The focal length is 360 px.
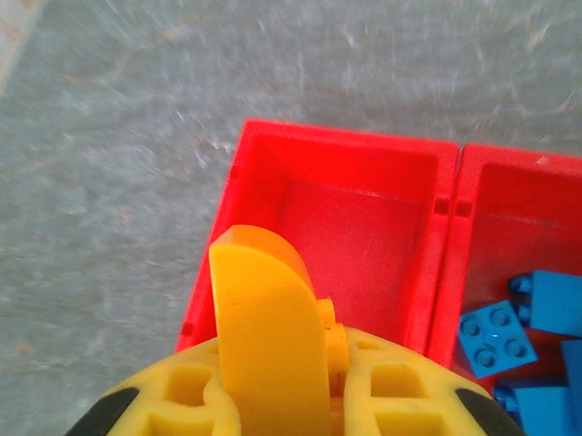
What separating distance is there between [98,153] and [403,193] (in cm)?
28.0

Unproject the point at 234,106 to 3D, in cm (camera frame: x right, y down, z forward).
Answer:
(-5.3, -9.5, 31.1)

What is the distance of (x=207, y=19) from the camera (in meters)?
0.344

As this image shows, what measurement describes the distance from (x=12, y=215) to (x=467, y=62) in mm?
430

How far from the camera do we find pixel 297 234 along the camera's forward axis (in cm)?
26.4

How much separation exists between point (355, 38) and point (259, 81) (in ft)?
0.291

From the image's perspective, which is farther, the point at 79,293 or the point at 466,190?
the point at 79,293

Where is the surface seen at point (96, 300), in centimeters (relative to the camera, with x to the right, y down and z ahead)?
(-16.6, 7.1, 29.6)

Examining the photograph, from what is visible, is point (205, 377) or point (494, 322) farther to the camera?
point (494, 322)

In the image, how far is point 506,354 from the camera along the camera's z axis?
0.181 m

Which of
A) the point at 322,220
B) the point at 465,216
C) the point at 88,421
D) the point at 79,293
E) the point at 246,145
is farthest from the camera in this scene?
the point at 79,293

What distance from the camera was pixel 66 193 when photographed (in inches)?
13.08

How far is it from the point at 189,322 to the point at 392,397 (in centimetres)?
14.8

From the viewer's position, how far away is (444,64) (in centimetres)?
27.4

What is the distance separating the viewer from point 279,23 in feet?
1.057

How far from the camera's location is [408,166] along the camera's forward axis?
0.645 feet

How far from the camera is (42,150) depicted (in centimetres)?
35.4

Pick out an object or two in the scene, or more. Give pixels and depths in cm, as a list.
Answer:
- curved orange lego (268, 318): 6.3 cm
